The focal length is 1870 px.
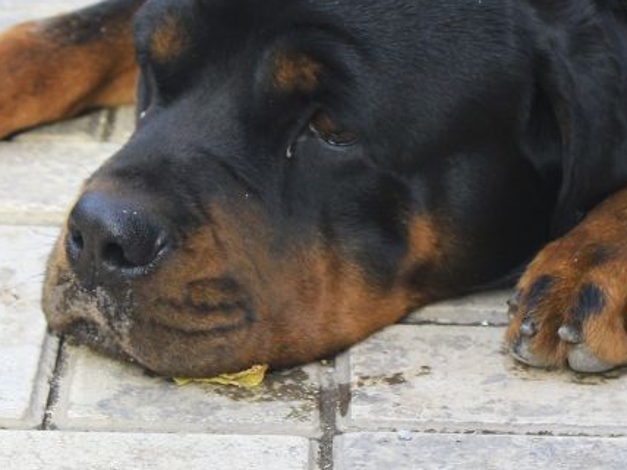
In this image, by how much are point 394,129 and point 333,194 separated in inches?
5.0

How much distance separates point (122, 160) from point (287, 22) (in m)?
0.31

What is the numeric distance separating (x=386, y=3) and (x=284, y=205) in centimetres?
31

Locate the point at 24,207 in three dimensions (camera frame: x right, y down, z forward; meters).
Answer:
(-0.48, -0.05, 3.14)

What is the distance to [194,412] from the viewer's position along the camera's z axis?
8.51ft

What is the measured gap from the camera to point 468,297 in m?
2.88

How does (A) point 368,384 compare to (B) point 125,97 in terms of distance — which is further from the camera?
(B) point 125,97

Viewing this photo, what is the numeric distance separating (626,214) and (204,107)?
2.15 feet

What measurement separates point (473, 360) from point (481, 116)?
0.36m

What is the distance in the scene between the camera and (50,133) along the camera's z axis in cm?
340

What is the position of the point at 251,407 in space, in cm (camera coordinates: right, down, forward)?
(-9, 24, 261)

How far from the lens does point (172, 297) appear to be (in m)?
2.54

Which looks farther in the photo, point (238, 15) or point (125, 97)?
point (125, 97)

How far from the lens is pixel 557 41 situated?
2.64 metres

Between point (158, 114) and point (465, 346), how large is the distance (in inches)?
22.2

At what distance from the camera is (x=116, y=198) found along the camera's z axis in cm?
254

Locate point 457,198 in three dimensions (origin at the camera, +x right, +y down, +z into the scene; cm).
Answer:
(21, -5, 270)

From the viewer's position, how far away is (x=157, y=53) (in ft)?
8.94

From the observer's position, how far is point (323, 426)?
101 inches

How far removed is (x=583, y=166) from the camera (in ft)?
8.89
